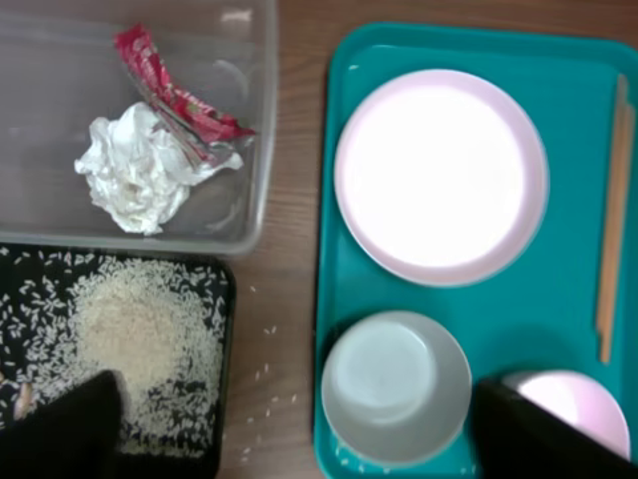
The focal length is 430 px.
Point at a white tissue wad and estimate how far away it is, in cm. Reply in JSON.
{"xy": [133, 165], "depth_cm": 32.3}
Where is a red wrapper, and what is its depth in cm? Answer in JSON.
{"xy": [215, 127], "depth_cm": 34.4}
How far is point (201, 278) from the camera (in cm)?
37.3
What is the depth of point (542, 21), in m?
0.404
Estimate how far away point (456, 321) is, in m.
0.390
